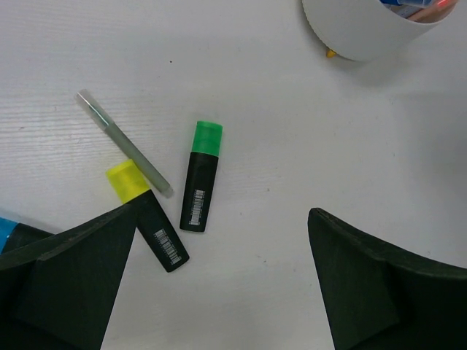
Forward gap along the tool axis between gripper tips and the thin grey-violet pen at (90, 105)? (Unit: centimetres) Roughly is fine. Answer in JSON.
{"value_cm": 13}
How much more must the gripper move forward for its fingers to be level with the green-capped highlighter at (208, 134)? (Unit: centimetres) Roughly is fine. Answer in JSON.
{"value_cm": 12}
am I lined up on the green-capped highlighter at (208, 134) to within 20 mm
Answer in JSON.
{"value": false}
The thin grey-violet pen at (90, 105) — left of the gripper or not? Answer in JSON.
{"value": true}
